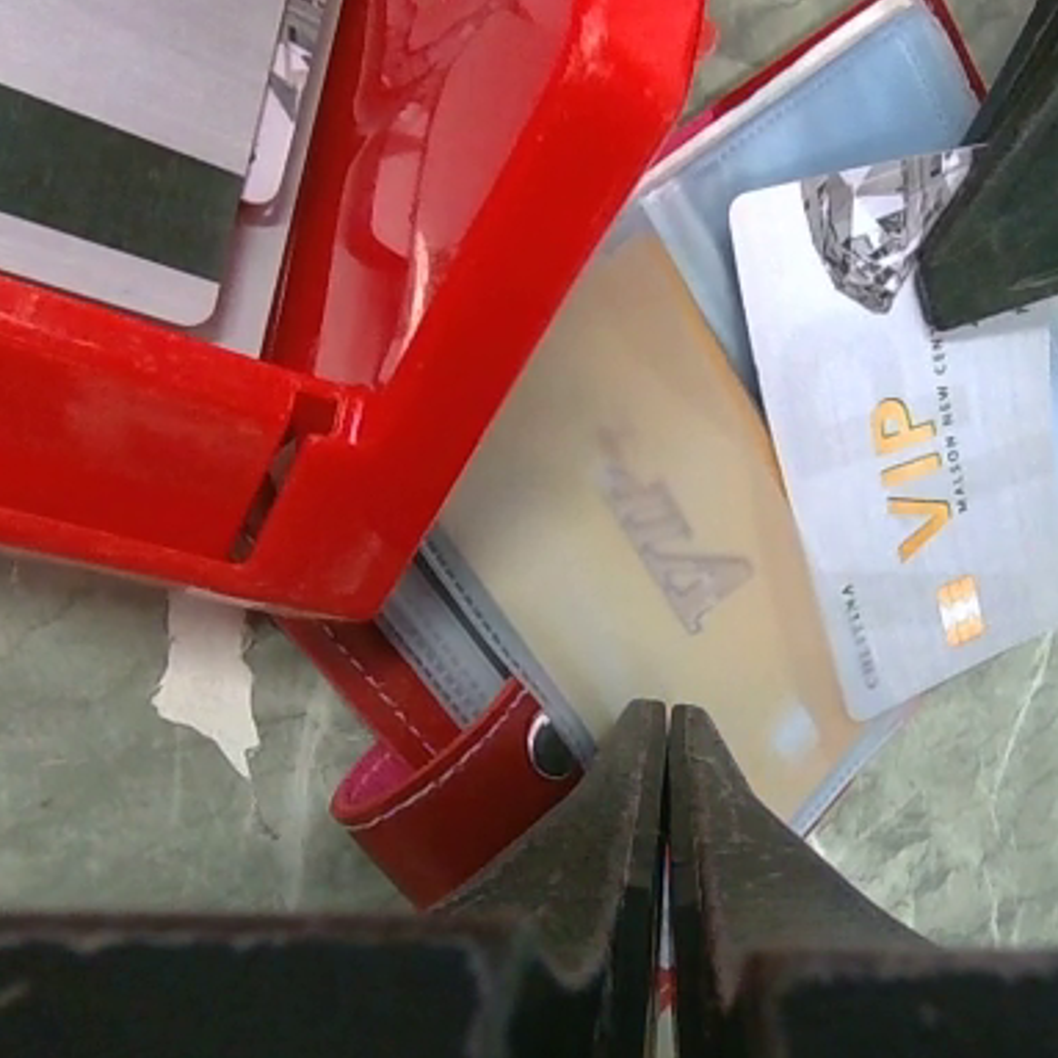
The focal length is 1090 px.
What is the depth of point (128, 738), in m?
0.130
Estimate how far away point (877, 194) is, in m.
0.164
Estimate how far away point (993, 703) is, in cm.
21.3
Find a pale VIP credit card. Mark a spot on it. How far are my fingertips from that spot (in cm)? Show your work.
Where the fingertips would meet: pixel (688, 740), depth: about 14.9 cm
Pale VIP credit card: pixel (912, 432), depth: about 17.7 cm
Forward = object depth - fingertip depth = 17.7 - 14.9 = 2.8 cm
Right of the fingertips: about 3.7 cm
Down from the fingertips: about -4.7 cm
Total distance = sqrt(forward^2 + right^2 + down^2) = sqrt(2.8^2 + 3.7^2 + (-4.7)^2) = 6.6 cm
